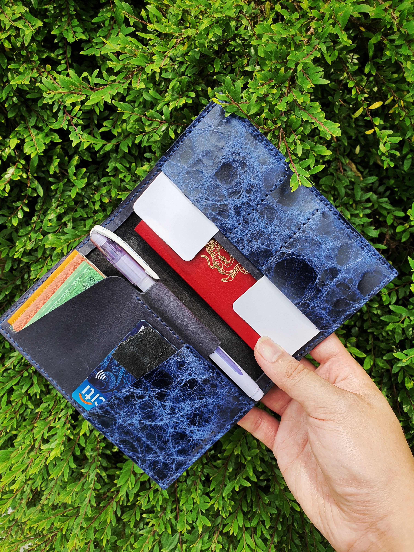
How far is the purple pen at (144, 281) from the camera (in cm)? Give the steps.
Edge pixels: (93, 227), (262, 396)
Actual size across the line of sight ≈ 15.2 cm
Apparent size = √((262 - 93)² + (396 - 227)²) = 239 px
Focal length ≈ 410 px
Distance = focal length · actual size / apparent size = 410 · 15.2 / 239 = 26.1 cm
